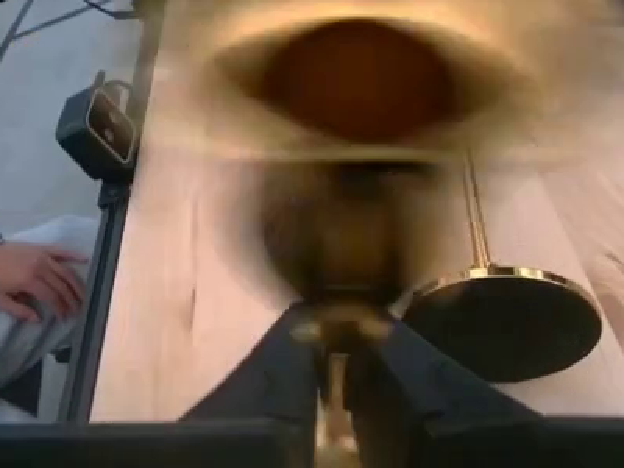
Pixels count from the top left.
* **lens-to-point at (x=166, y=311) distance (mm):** 281
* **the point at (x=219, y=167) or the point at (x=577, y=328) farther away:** point at (x=219, y=167)
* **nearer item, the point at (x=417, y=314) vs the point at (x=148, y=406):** point at (x=417, y=314)
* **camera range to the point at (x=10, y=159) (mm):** 1999
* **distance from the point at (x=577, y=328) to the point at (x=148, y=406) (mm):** 196
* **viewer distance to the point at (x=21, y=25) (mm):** 2762
